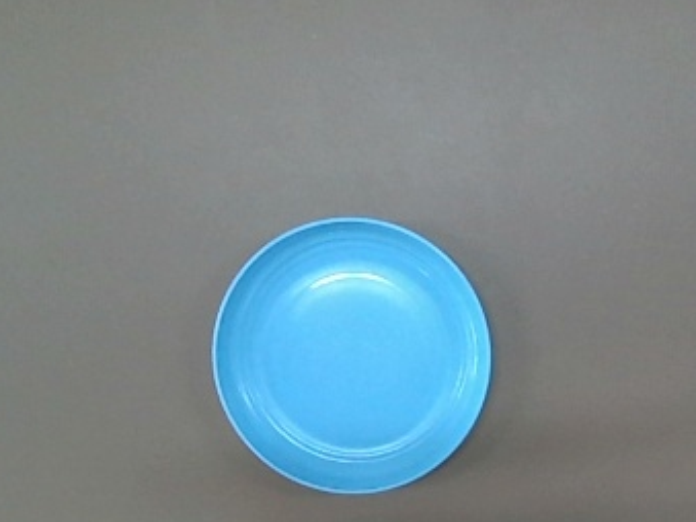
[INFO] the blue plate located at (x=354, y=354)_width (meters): 0.198
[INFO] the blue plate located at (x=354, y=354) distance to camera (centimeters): 58.5
